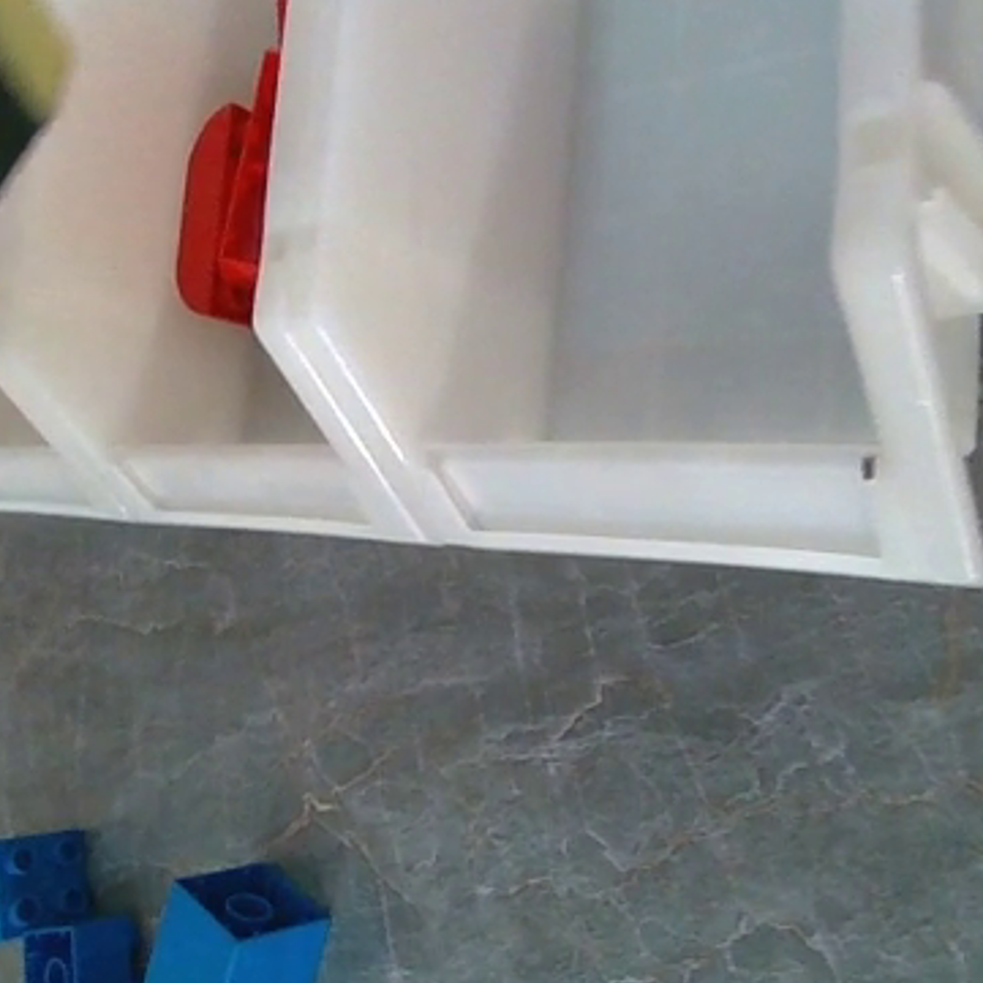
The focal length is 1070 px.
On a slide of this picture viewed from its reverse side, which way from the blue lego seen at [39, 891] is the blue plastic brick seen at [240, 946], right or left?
left
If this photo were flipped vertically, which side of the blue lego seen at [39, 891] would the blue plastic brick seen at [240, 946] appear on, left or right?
right
